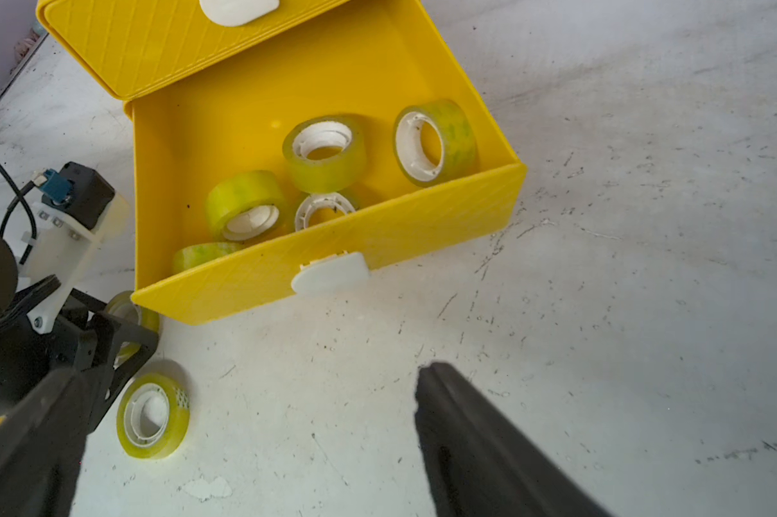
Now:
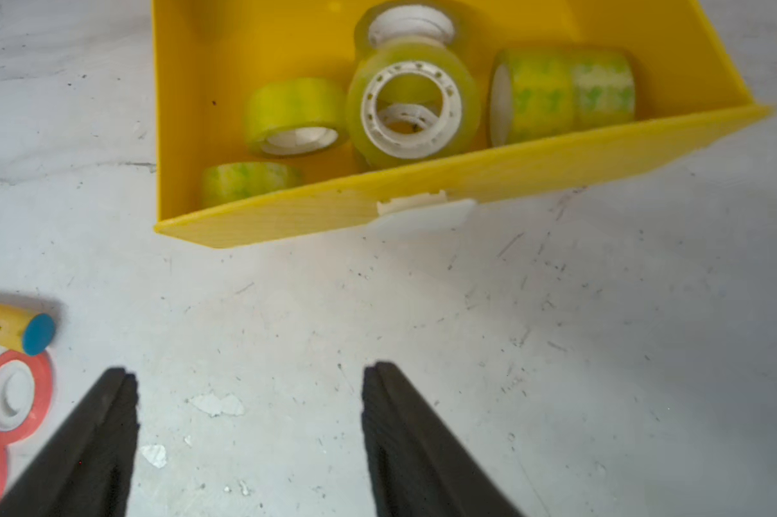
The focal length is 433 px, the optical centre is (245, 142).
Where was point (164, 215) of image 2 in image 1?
[139, 287]
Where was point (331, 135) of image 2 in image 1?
[273, 217]
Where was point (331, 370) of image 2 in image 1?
[306, 441]
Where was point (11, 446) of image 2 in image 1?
out of view
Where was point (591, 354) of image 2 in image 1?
[525, 396]
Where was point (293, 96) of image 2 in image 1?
[237, 186]
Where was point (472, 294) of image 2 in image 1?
[420, 353]
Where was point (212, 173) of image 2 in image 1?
[178, 255]
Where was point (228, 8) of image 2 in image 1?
[197, 133]
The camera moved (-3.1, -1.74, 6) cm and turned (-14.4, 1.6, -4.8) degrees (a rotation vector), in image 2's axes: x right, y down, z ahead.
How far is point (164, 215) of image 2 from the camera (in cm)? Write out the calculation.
Same point in image 1: (139, 287)
Lens distortion: small, but non-square pixels can throw off triangulation
Depth by eye ≈ 16.2 cm
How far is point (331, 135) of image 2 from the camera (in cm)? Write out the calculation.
Same point in image 1: (273, 217)
Lens distortion: small
Without the rotation = (273, 217) rotated by (14.4, -1.6, 4.8) degrees = (259, 109)
Shift in x = 259 - 331 = -72 px
Pixels from centre = 259 - 245 = 14 px
Depth = (focal length × move right - pixels from centre × move ahead) / shift = (433 × (-3.1) - 14 × 6) / (-72) = (-1342.3 - 84) / (-72) = -1426.3 / (-72) = 19.8 cm
